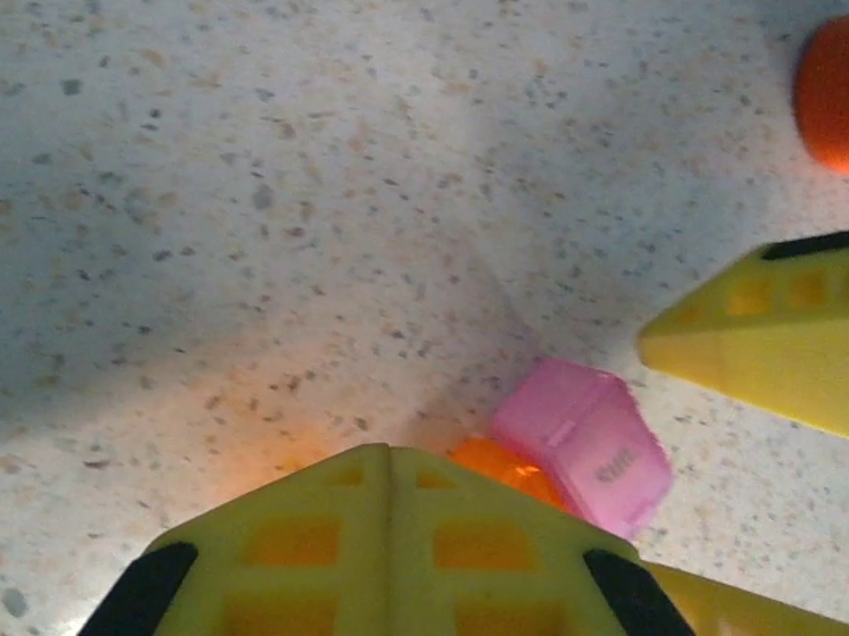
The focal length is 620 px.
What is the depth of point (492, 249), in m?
0.150
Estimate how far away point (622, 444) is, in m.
0.143
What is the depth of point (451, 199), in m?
0.144
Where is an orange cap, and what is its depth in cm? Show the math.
Pixel: (843, 68)
Endpoints: (841, 18), (841, 170)
Apparent size = 170 − 18 = 152 px
Actual size ≈ 4.8 cm
Depth = focal length × actual size / apparent size = 620 × 4.8 / 152 = 19.6 cm
